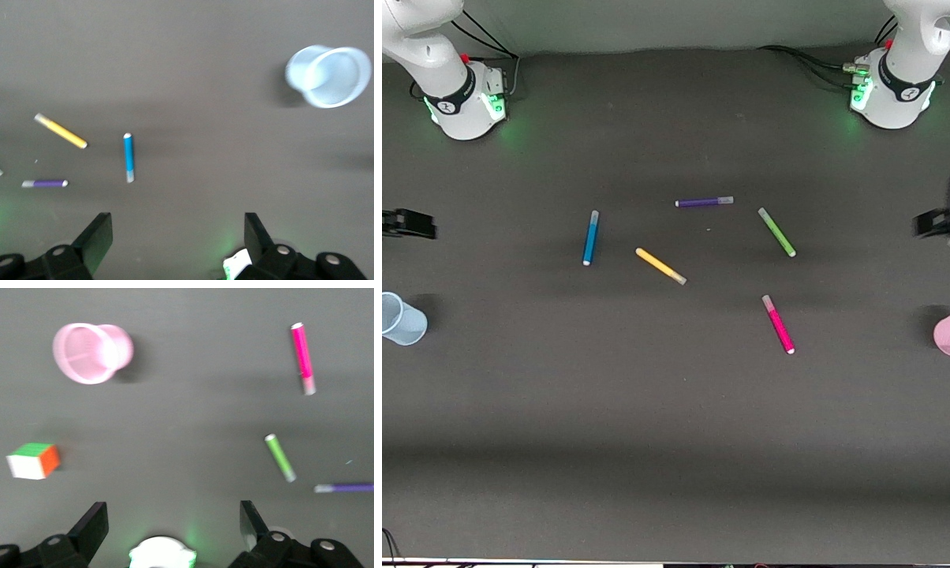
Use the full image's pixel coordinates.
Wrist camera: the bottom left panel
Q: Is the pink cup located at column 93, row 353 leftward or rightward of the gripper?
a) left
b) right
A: a
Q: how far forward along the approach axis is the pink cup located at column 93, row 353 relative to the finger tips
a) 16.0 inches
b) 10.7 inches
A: b
